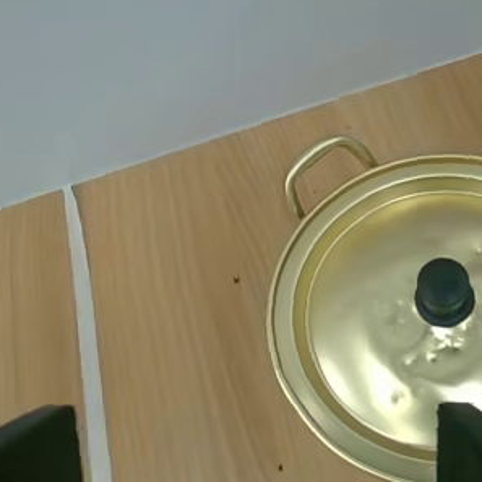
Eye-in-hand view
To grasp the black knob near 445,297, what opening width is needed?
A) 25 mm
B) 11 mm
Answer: A)
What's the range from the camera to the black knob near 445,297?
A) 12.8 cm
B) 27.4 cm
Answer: B)
